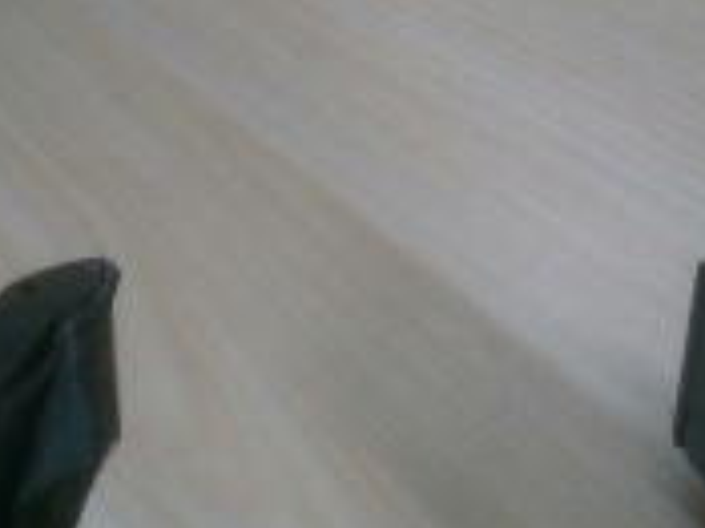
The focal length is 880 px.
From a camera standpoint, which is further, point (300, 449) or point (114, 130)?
point (114, 130)

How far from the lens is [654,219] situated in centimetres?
13.8

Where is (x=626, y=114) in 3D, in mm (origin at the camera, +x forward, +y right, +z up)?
(147, 45, 25)

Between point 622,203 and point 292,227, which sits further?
point 292,227

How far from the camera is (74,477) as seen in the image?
0.085 meters

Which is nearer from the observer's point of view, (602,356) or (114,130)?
(602,356)

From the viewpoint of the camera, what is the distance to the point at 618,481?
0.410ft

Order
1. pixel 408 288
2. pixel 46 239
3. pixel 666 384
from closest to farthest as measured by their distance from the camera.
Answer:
pixel 666 384 < pixel 408 288 < pixel 46 239

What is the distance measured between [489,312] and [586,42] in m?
0.052

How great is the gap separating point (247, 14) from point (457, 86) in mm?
56

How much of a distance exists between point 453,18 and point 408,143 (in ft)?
0.090

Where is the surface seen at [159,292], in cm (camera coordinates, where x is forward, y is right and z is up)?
(17.1, -3.8, -0.5)

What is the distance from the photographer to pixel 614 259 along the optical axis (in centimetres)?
13.8

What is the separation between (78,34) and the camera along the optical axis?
213 mm

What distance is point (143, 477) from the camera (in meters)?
0.156

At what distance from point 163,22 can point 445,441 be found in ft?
0.399

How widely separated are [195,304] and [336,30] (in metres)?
0.063

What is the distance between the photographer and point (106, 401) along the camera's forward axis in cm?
9.6

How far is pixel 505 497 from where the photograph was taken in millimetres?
130

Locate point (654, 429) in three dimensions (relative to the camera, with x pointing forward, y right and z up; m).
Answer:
(0.126, 0.043, -0.023)

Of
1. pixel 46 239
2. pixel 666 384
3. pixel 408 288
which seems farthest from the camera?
pixel 46 239

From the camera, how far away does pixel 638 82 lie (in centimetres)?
14.8
